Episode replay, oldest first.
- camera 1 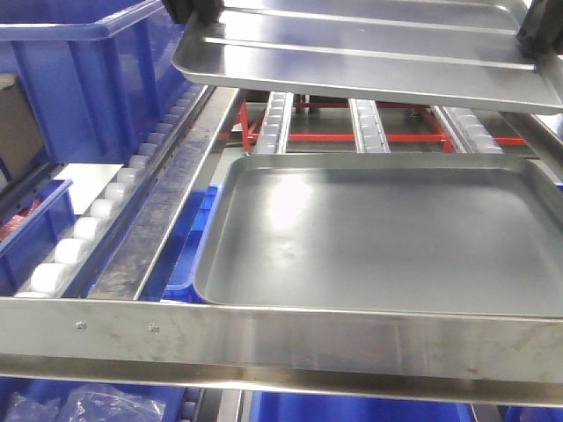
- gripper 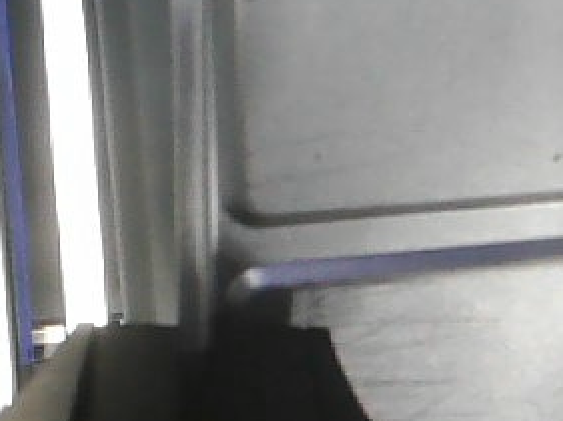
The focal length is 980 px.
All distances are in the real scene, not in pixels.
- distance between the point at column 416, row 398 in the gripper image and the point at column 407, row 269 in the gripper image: 0.020 metres
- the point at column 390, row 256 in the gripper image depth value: 0.128 metres
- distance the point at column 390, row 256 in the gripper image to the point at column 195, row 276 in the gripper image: 0.027 metres
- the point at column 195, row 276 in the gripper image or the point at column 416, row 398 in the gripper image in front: The point at column 195, row 276 in the gripper image
